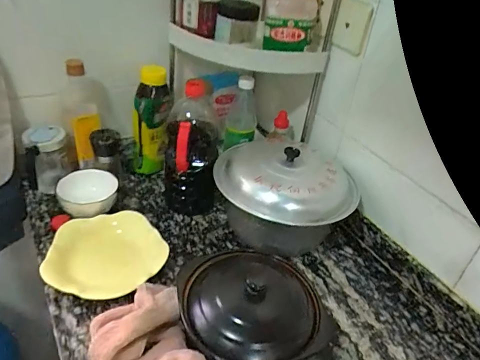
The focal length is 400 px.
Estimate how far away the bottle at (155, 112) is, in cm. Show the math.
Endpoints: (156, 64), (146, 174)
True span ≈ 25.0 cm
Apparent span = sqrt((156 - 146)^2 + (174 - 64)^2) = 110 px
Depth = focal length * true span / apparent span = 400 * 25.0 / 110 = 90.9 cm
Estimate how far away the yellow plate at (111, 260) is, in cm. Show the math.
Endpoints: (38, 268), (169, 246)
True span ≈ 23.3 cm
Apparent span = sqrt((169 - 38)^2 + (268 - 246)^2) = 133 px
Depth = focal length * true span / apparent span = 400 * 23.3 / 133 = 70.1 cm
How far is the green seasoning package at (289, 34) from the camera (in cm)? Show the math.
Endpoints: (264, 32), (312, 36)
True span ≈ 9.0 cm
Apparent span = sqrt((312 - 264)^2 + (36 - 32)^2) = 48 px
Depth = focal length * true span / apparent span = 400 * 9.0 / 48 = 75.0 cm
